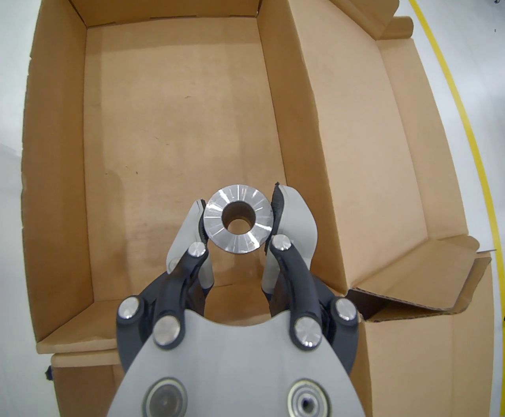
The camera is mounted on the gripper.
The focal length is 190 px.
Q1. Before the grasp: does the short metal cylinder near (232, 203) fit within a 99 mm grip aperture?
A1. yes

